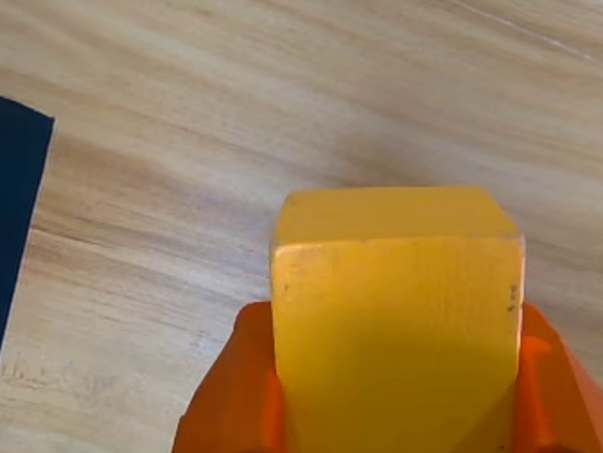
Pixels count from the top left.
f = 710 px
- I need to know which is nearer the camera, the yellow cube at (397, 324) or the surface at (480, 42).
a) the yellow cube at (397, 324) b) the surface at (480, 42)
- a) the yellow cube at (397, 324)
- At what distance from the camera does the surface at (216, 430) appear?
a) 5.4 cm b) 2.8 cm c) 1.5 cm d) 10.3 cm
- d) 10.3 cm
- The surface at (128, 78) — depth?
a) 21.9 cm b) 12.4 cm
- a) 21.9 cm
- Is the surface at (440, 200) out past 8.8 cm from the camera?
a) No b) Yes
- b) Yes
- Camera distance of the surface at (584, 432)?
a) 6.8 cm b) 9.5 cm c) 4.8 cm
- b) 9.5 cm
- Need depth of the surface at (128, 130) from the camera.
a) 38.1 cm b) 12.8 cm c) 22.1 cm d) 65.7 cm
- c) 22.1 cm
